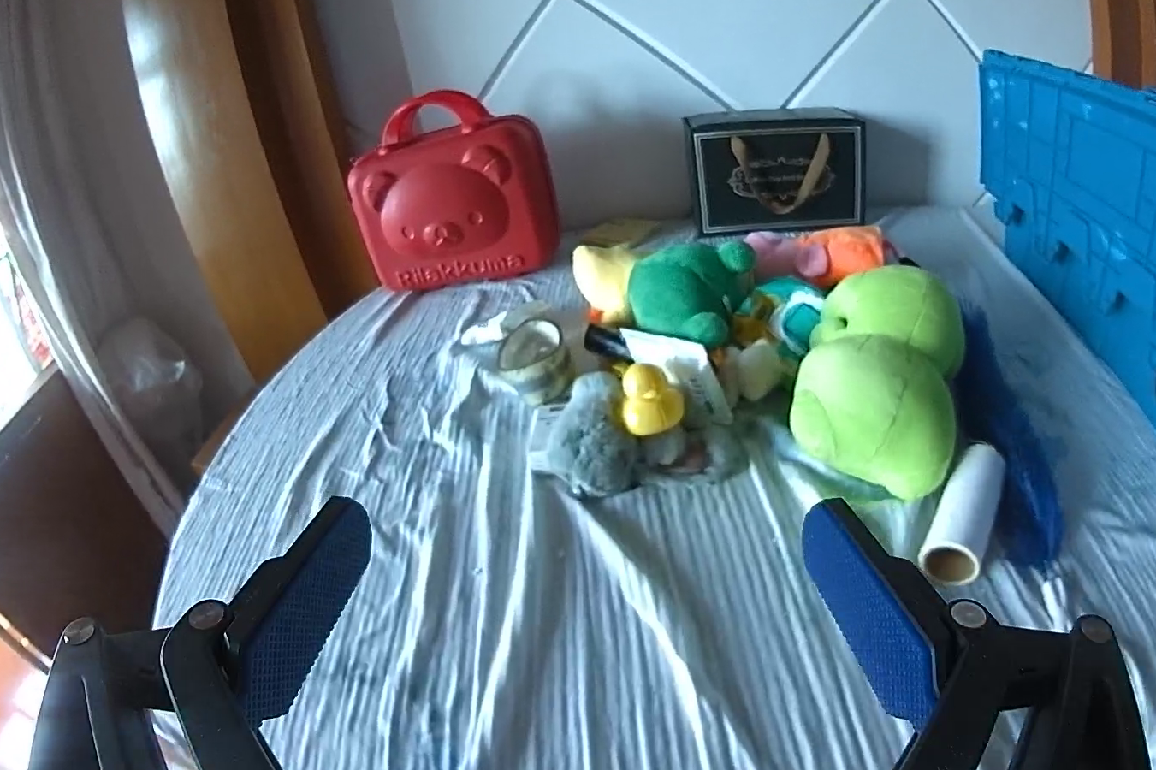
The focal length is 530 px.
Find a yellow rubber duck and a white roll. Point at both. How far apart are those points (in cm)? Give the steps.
Yellow rubber duck: at (650, 401), depth ≈ 38.0 cm
White roll: at (966, 512), depth ≈ 27.6 cm
Difference across the image ≈ 22.1 cm
Depth difference = 38.0 − 27.6 = 10.4 cm
Total distance = √(difference across the image² + depth difference²) = √(22.1² + 10.4²) = 24.4 cm
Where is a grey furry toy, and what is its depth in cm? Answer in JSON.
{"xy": [598, 448], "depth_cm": 38.0}
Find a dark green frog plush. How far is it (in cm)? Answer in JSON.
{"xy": [684, 290], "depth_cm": 51.2}
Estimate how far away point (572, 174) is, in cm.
90.9
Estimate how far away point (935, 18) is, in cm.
64.3
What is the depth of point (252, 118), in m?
0.72
